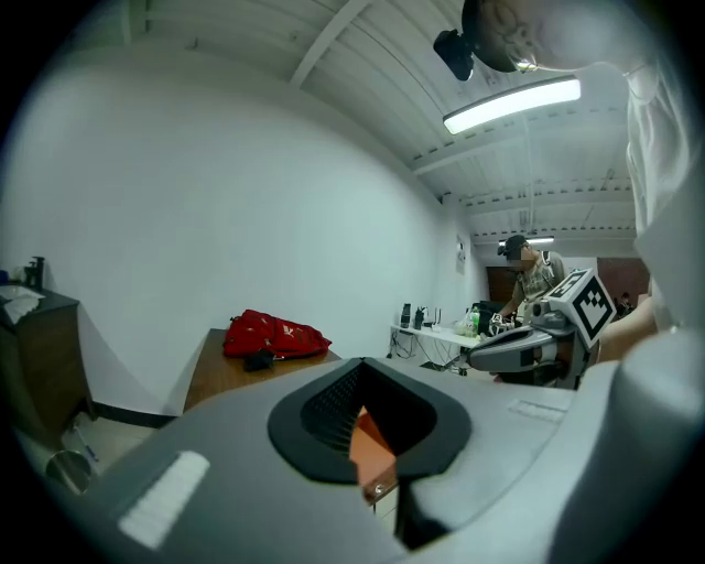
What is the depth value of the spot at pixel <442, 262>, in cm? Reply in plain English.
Measured from the camera, the spot at pixel <442, 262> is 233 centimetres away.
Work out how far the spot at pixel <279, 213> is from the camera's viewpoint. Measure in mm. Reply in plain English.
The z-distance from the camera to the spot at pixel <279, 213> is 944 millimetres.
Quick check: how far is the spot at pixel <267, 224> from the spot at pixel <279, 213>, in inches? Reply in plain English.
The distance separating the spot at pixel <267, 224> and the spot at pixel <279, 213> is roughly 4 inches.
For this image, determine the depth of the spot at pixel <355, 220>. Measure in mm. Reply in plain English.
In camera coordinates, the spot at pixel <355, 220> has a depth of 1323 millimetres.
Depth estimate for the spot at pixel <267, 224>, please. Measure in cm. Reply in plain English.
The camera sees the spot at pixel <267, 224> at a depth of 90 centimetres.
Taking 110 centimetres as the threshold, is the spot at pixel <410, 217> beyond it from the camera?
yes
